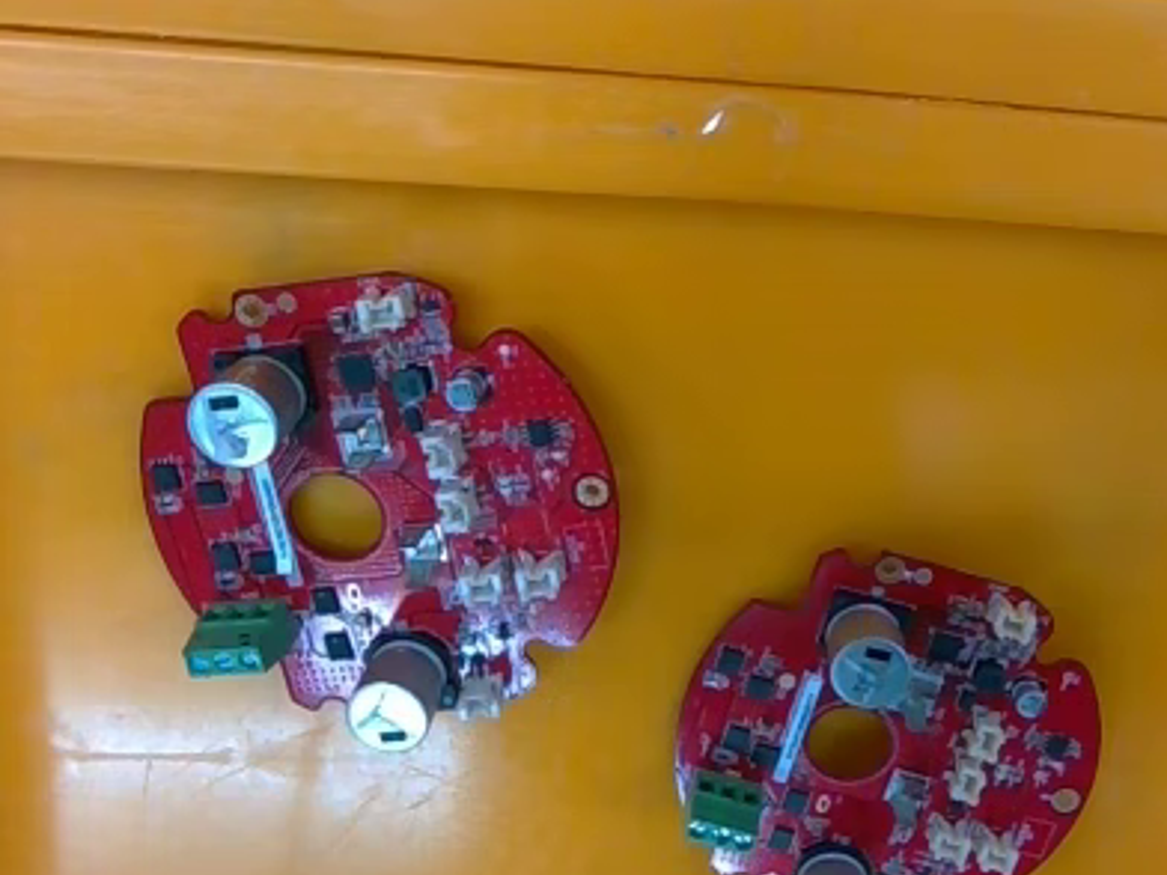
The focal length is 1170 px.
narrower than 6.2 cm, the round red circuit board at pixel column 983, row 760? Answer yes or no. No
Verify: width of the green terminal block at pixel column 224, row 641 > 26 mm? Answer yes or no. No
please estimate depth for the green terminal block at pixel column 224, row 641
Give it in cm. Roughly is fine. 22 cm
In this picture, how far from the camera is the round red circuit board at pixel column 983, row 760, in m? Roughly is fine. 0.25 m
